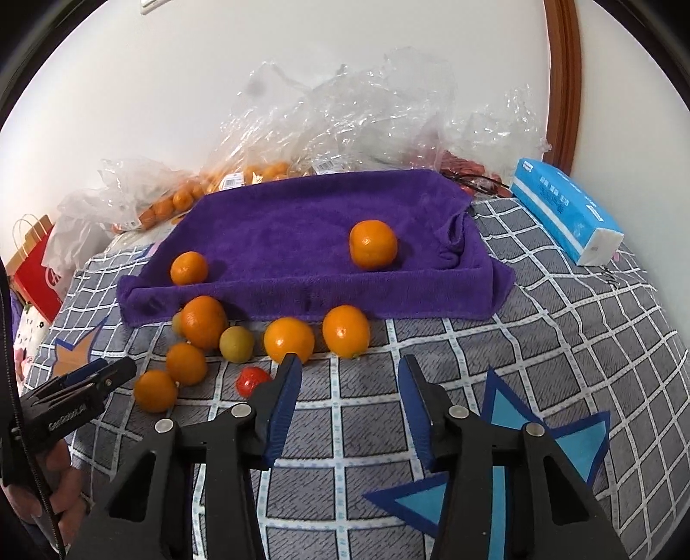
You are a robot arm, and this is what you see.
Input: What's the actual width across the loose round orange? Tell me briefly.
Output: Something like 3 cm.
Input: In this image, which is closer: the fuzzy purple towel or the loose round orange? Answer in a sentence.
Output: The loose round orange is nearer.
